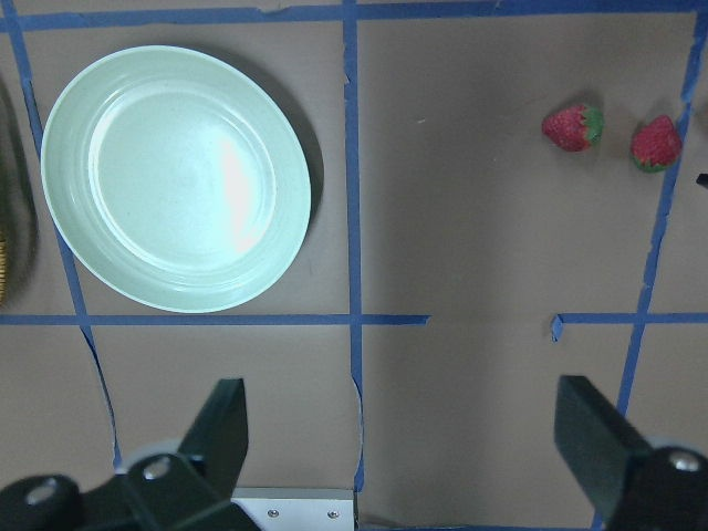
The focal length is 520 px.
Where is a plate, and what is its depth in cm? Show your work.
Pixel: (175, 179)
Endpoints: (74, 78), (275, 279)
Size in the image = sqrt((275 - 74)**2 + (279 - 78)**2) = 284 px
Real size ~ 19.6 cm
Distance = focal length * real size / size in the image = 520 * 19.6 / 284 = 35.9 cm
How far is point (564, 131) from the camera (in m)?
0.353
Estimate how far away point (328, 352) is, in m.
0.458
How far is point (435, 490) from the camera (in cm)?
51.7
